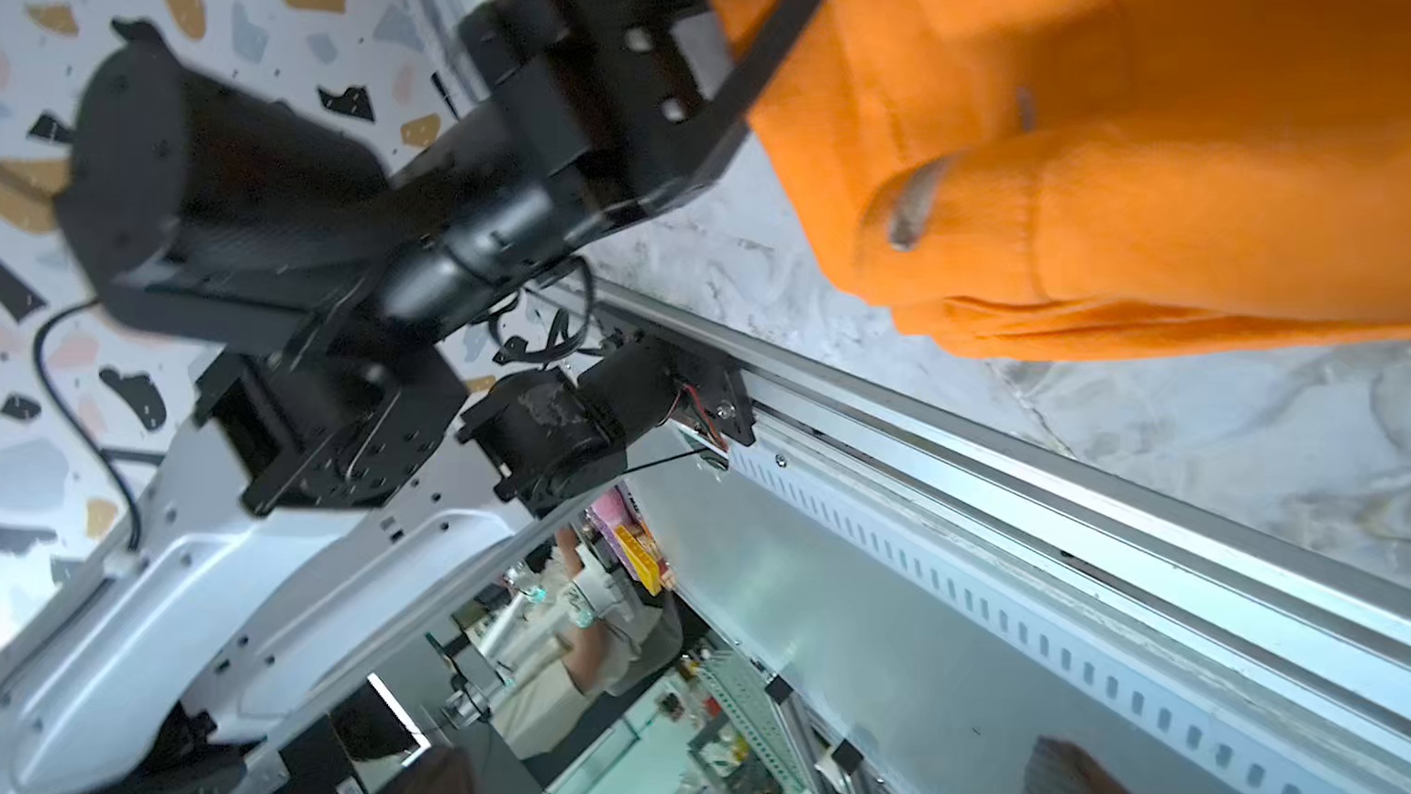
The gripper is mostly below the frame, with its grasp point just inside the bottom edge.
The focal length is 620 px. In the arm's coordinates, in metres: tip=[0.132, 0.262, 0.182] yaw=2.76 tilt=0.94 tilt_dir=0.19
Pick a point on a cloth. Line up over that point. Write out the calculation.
Cloth: at (1180, 133)
Going straight down, the gripper lands at: (1196, 325)
Offset right in the picture ≈ -0.016 m
Offset up in the picture ≈ 0.051 m
Picture right, in the arm's axes = (cos(yaw), sin(yaw)) = (cos(2.76), sin(2.76)) = (-0.928, 0.372)
Picture up, in the arm's axes = (-sin(yaw), cos(yaw)) = (-0.372, -0.928)
Move = offset right × picture right + offset up × picture up = -0.016 × (-0.928, 0.372) + 0.051 × (-0.372, -0.928) = (-0.004, -0.053) m
Goal = tip + move = (0.132, 0.262) + (-0.004, -0.053) = (0.128, 0.209) m
Length of the move = √((-0.004)² + (-0.053)²) = 0.053 m
Lined up before moving (within 0.02 m)? 0.053 ≥ 0.02, so no
